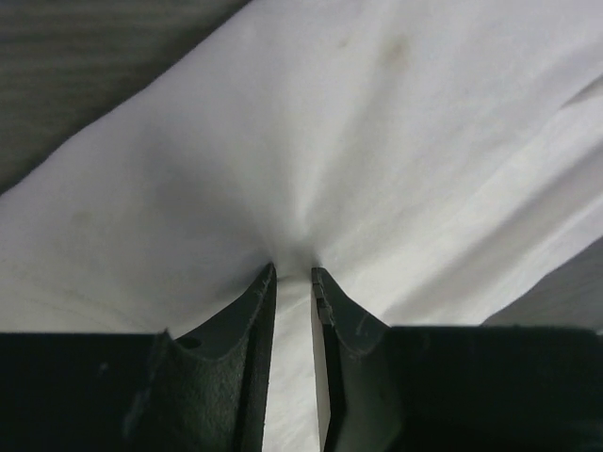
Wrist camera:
**Which way must you shift to be aligned with the white cloth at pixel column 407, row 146: left or right?**
right

